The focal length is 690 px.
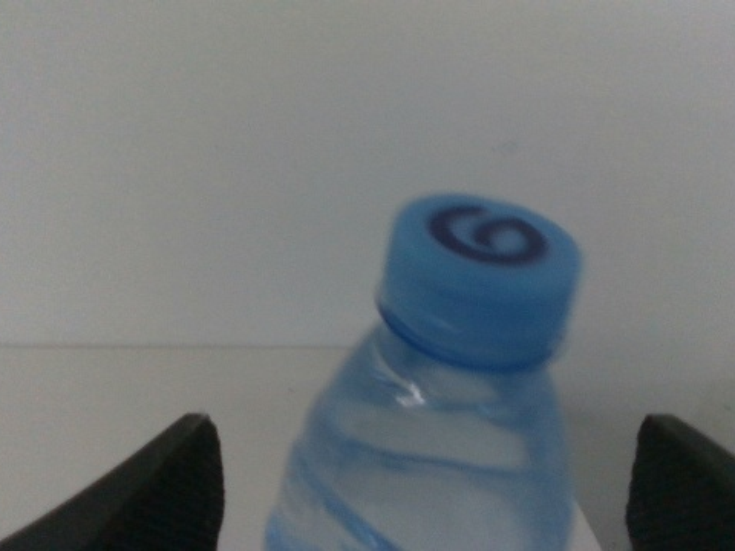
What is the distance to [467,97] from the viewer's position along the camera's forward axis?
0.293 meters

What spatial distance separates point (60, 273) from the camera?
30.8cm

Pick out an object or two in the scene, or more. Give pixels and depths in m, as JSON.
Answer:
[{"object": "bottle", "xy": [473, 283], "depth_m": 0.340}]

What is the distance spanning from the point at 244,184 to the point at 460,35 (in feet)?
0.358

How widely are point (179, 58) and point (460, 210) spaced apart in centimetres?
13.9

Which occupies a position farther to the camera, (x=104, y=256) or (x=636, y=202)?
(x=636, y=202)

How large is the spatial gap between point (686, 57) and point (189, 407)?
26.2 cm

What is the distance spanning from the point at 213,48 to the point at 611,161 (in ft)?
0.608

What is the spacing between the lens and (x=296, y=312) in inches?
13.51

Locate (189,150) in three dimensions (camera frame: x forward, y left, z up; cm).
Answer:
(28.8, 7.3, 5.1)

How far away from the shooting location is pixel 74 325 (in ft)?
1.061

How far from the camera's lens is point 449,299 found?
0.341 meters

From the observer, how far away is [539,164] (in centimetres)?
31.9

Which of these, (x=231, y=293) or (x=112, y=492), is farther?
(x=231, y=293)

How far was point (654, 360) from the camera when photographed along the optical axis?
15.53 inches

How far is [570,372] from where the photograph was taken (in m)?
0.388

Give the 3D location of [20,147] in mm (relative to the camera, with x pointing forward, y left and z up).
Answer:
(276, 135, 50)

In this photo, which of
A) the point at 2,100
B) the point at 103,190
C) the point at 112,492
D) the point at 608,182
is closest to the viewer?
the point at 112,492
